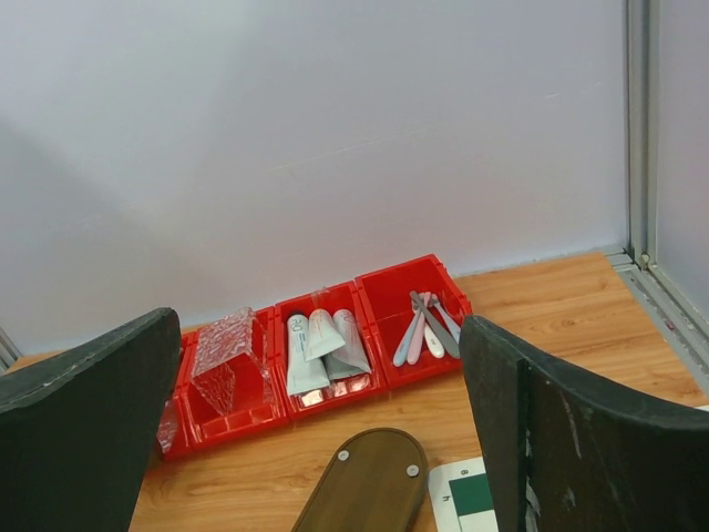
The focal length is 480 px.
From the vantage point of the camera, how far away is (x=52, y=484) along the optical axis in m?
0.082

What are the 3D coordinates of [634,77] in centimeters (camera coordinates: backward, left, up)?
(-61.4, -35.6, 24.1)

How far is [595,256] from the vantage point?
708 millimetres

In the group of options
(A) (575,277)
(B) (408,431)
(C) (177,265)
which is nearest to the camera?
(B) (408,431)

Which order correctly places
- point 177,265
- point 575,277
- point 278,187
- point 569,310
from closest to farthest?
point 569,310
point 575,277
point 278,187
point 177,265

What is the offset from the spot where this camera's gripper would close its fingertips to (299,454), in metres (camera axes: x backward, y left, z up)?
(-0.389, 0.051, -0.198)

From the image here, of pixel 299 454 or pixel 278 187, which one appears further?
pixel 278 187

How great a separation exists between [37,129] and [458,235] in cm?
68.8

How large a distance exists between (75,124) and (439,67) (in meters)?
0.556

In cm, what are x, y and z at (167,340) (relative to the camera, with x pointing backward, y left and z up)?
(-13.7, 5.5, -2.2)

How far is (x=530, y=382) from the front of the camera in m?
0.096

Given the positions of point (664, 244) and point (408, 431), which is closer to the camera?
point (408, 431)

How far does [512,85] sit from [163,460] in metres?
0.662

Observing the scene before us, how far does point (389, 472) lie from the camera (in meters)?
0.457

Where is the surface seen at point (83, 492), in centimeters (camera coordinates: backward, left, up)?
(-9.2, 5.4, -4.5)

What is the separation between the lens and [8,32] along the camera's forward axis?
25.98 inches

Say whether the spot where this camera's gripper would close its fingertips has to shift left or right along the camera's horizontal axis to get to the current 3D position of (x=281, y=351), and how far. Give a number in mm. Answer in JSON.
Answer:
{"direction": "left", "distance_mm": 79}

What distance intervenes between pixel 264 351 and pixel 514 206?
42.8cm

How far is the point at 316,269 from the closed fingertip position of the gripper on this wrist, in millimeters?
664

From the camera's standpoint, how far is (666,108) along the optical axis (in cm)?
59.3

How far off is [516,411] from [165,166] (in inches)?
29.37

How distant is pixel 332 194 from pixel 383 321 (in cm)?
21.2

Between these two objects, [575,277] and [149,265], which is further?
[149,265]

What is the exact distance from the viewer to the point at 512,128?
0.673m

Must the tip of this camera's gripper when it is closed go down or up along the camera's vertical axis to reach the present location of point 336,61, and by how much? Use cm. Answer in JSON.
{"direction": "up", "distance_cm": 29.7}

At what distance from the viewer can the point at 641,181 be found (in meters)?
0.674

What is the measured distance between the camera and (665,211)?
2.154ft
